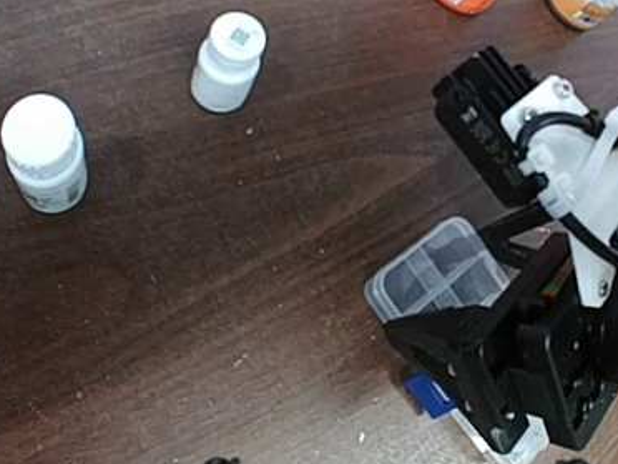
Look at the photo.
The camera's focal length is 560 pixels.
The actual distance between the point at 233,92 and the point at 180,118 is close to 3.2 centimetres.
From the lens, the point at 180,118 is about 27.2 centimetres away.
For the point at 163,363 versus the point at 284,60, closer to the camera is the point at 163,363.
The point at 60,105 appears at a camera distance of 19.6 centimetres.
